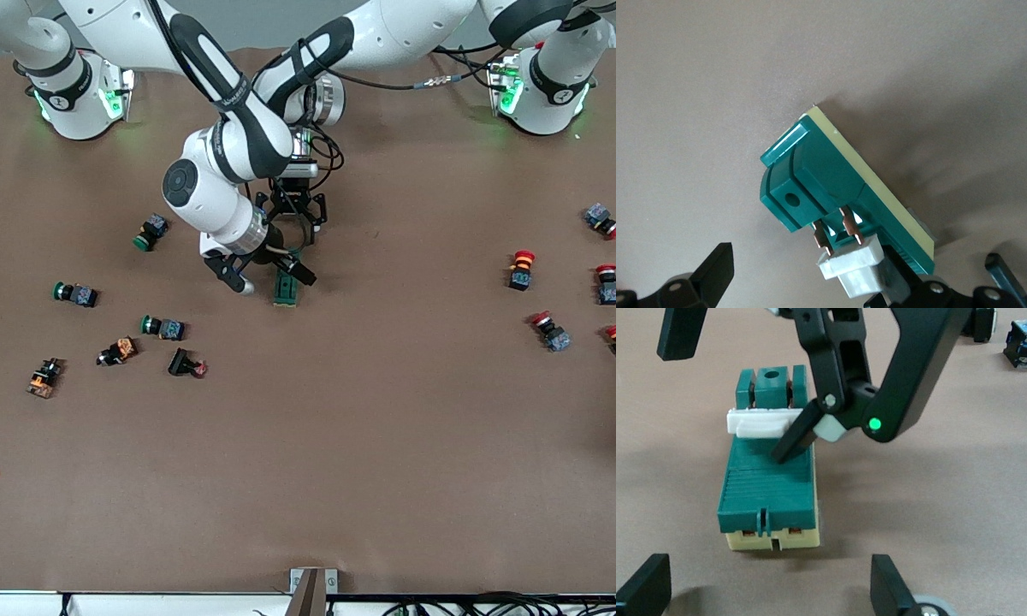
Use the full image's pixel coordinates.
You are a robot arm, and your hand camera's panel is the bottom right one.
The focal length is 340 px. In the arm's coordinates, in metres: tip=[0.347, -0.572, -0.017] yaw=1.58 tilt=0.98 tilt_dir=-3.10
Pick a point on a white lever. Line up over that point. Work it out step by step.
White lever: at (764, 420)
Going straight down, the gripper lands at: (770, 574)
Gap right in the picture ~ 0.001 m
Gap up in the picture ~ 0.047 m
Picture right, in the arm's axes = (cos(yaw), sin(yaw)) = (cos(1.58), sin(1.58)) = (-0.009, 1.000)
Picture up, in the arm's axes = (-sin(yaw), cos(yaw)) = (-1.000, -0.009)
Move = gap right * picture right + gap up * picture up = 0.001 * (-0.009, 1.000) + 0.047 * (-1.000, -0.009) = (-0.047, 0.001) m
New position = tip + move = (0.347, -0.572) + (-0.047, 0.001) = (0.300, -0.571) m
Length of the move = sqrt((-0.047)**2 + 0.001**2) = 0.047 m
Already lined up (within 0.02 m)? 0.047 >= 0.02, so no
